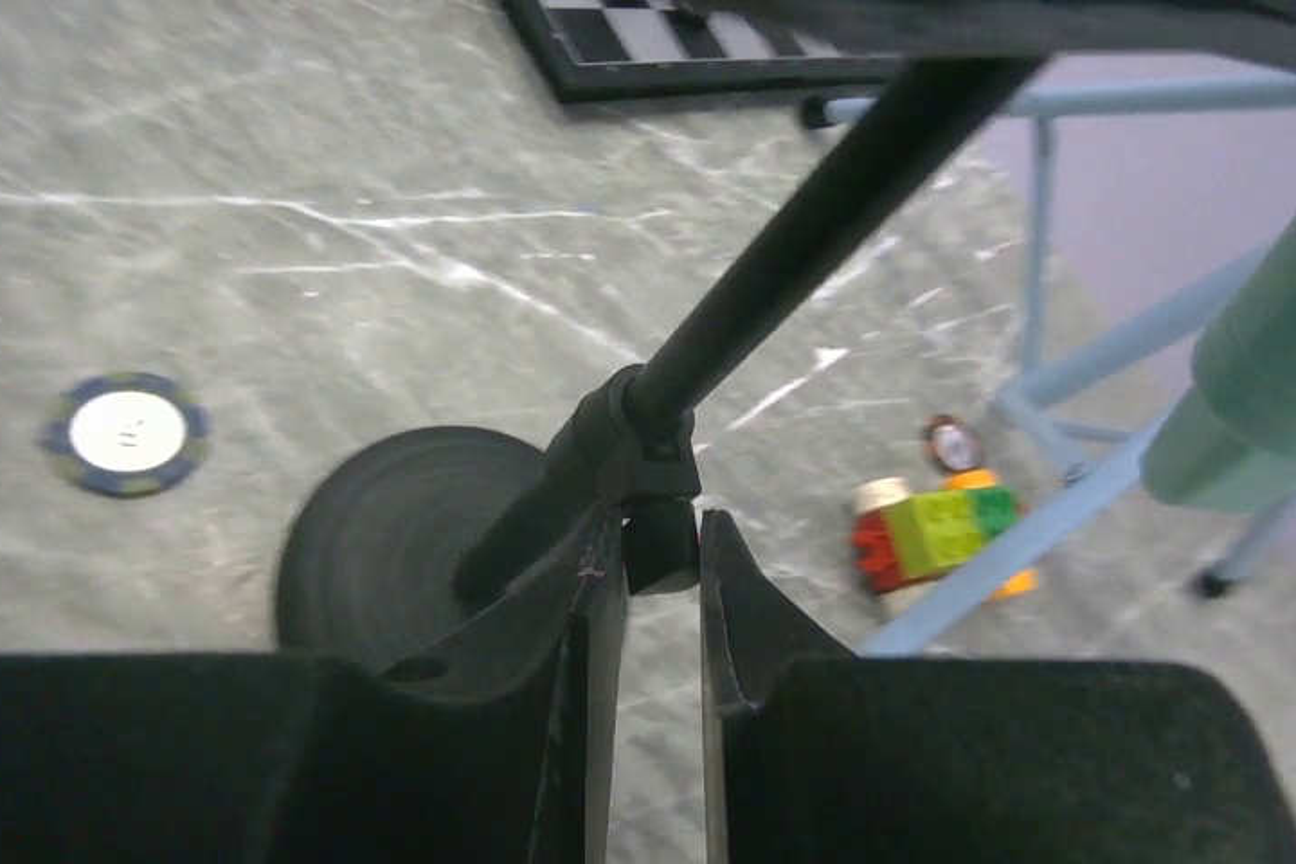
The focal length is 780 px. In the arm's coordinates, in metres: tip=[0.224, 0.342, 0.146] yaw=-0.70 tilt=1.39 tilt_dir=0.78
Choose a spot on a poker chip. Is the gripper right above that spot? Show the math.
Poker chip: pixel (125, 432)
Where the gripper would land: (662, 526)
Gap right in the image ≈ -0.122 m
Gap up in the image ≈ 0.056 m
Image right, in the arm's axes = (cos(yaw), sin(yaw)) = (cos(-0.70), sin(-0.70)) = (0.765, -0.644)
Image up, in the arm's axes = (-sin(yaw), cos(yaw)) = (0.644, 0.765)
Move = gap right * image right + gap up * image up = -0.122 * (0.765, -0.644) + 0.056 * (0.644, 0.765) = (-0.057, 0.121) m
Target = tip + move = (0.224, 0.342) + (-0.057, 0.121) = (0.167, 0.463) m
Distance to move = sqrt((-0.057)^2 + 0.121^2) = 0.134 m
Lined up (within 0.02 m)? 0.134 >= 0.02, so no
